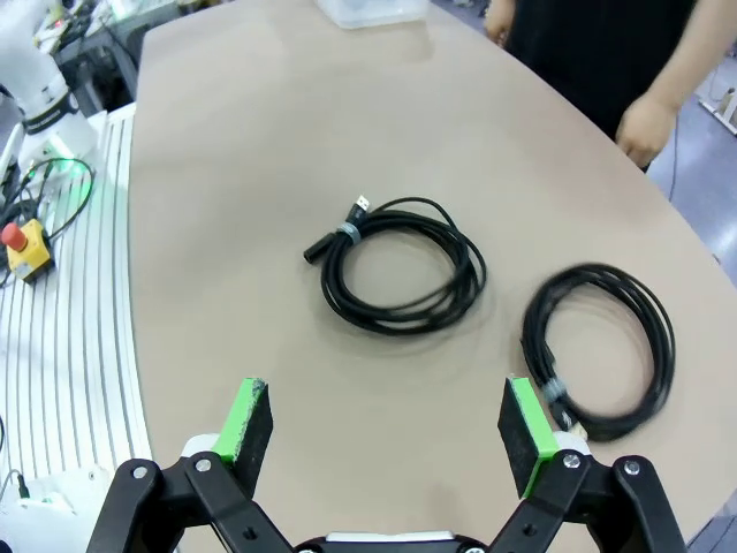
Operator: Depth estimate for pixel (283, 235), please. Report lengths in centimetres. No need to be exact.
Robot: 39 cm
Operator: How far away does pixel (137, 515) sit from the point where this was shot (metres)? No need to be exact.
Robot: 0.07 m
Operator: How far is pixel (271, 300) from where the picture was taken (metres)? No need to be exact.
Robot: 0.36 m
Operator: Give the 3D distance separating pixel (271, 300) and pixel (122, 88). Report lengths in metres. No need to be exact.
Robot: 2.29 m
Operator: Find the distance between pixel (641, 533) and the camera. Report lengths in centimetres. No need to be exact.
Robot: 6 cm
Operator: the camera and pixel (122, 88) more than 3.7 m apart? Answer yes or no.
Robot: no
